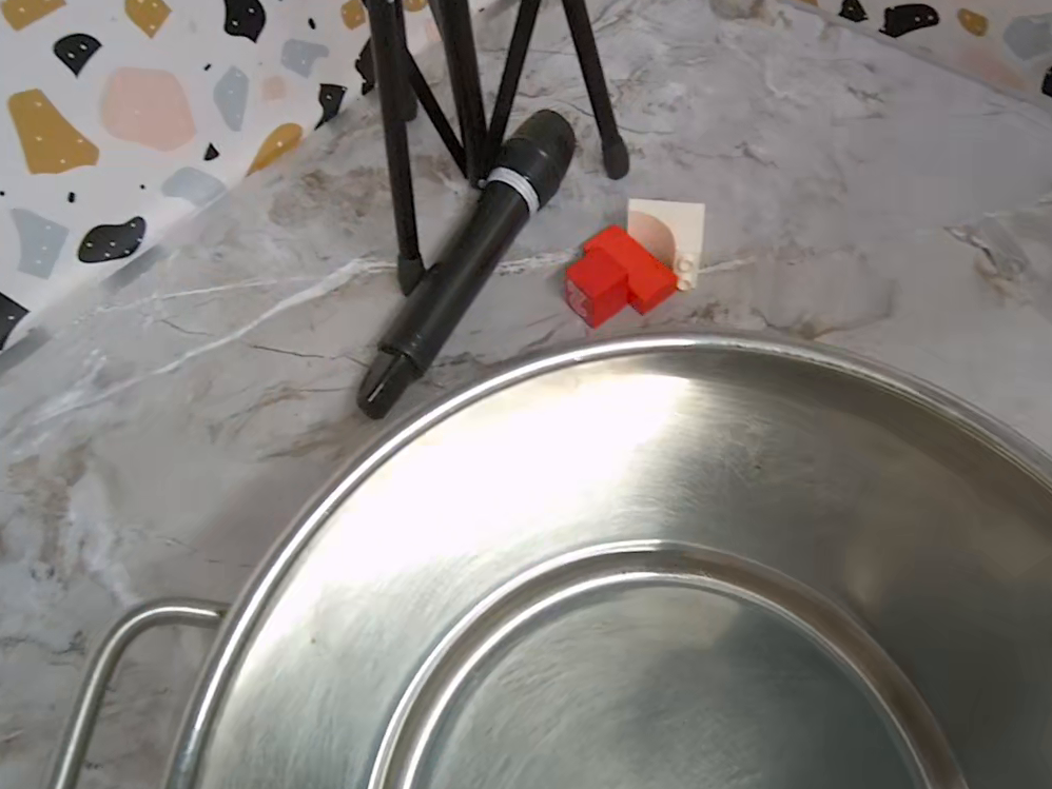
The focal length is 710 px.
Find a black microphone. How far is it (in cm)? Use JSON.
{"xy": [531, 162], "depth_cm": 45.3}
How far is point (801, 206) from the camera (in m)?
0.476
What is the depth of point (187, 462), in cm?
41.1
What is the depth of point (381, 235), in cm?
48.8
